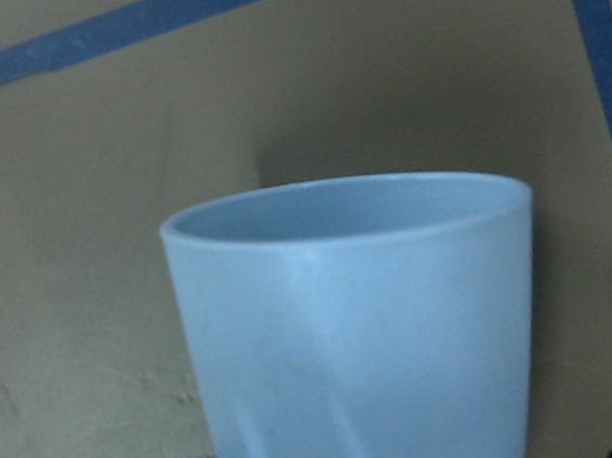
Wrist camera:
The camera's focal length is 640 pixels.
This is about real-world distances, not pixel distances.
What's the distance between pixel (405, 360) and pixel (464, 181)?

~6.5 cm

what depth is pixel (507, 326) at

~13.0 cm

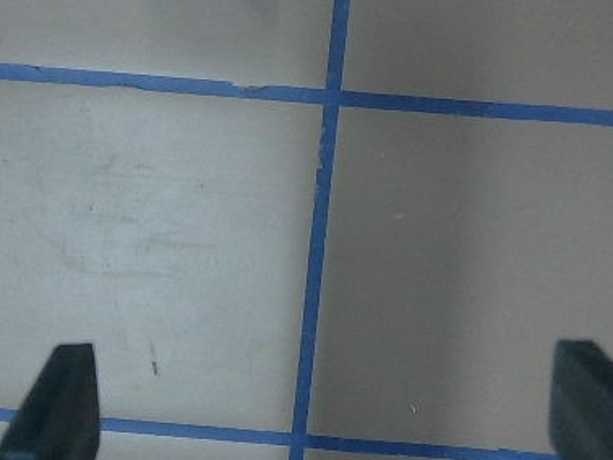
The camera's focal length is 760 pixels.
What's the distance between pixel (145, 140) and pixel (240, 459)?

~23.3 cm

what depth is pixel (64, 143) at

~48.2 cm

